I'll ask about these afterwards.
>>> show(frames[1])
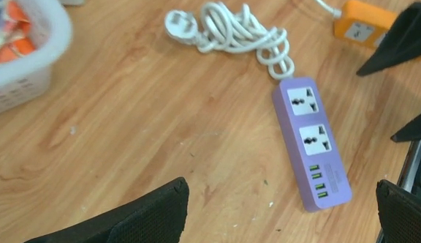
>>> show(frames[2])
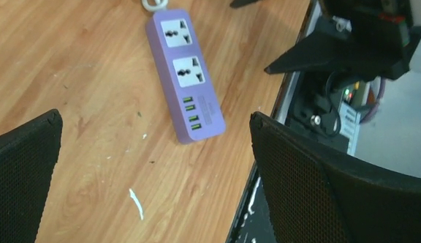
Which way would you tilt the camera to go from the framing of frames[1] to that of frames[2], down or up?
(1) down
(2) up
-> (1)
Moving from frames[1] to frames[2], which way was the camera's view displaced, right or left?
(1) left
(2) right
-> (2)
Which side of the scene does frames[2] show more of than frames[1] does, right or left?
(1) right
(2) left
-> (1)
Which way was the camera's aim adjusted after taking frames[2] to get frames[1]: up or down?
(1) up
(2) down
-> (1)
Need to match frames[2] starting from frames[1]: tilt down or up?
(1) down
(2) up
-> (1)
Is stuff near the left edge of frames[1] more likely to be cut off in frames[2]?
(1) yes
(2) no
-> (1)
